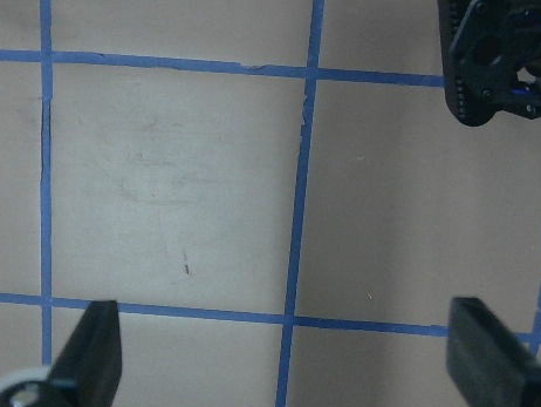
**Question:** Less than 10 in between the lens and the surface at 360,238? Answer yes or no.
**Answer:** No

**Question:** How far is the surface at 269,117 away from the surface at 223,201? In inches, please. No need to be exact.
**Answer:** My estimate is 4 in.

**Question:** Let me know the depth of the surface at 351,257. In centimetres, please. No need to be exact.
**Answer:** Approximately 52 cm.

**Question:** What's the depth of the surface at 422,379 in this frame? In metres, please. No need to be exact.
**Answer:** Approximately 0.54 m.

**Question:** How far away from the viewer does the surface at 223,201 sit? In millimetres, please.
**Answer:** The depth is 507 mm.

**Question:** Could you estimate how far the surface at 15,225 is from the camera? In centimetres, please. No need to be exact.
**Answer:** The surface at 15,225 sits about 51 cm away.

